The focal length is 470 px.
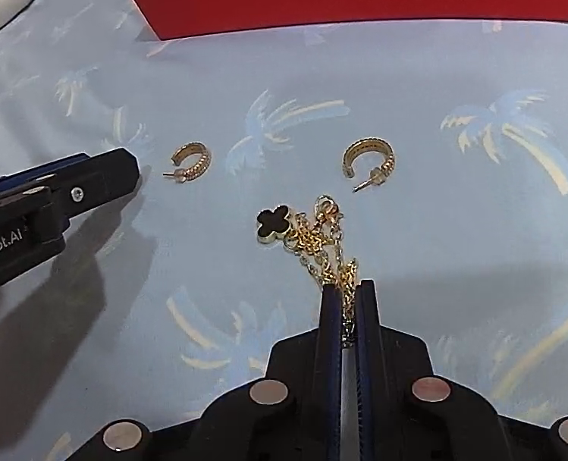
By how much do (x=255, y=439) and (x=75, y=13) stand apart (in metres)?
0.428

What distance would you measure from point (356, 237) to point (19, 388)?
145 millimetres

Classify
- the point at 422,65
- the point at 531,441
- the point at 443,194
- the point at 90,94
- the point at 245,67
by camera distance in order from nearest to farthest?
the point at 531,441, the point at 443,194, the point at 422,65, the point at 245,67, the point at 90,94

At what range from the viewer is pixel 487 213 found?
13.3cm

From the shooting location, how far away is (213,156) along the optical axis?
0.625 ft

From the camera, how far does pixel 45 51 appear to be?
0.347 m

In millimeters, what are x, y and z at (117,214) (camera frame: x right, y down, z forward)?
(-72, -6, 192)

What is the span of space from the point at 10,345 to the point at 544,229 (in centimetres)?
20.8

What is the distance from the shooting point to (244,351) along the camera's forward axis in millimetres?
138

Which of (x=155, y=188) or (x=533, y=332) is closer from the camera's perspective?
(x=533, y=332)

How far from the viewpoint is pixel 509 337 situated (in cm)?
11.1

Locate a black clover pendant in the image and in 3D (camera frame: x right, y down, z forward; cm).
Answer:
(272, 226), at (-0.4, -0.1, 16.0)

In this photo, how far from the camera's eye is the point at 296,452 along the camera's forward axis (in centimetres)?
7.0

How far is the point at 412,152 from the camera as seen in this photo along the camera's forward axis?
15.6 centimetres

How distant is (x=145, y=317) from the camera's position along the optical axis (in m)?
0.158

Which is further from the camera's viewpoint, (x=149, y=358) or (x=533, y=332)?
(x=149, y=358)

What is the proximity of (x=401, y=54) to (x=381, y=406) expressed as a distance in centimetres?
15.6

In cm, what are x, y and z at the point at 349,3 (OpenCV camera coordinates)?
(2.9, -10.7, 20.2)

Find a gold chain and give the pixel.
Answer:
(324,243)
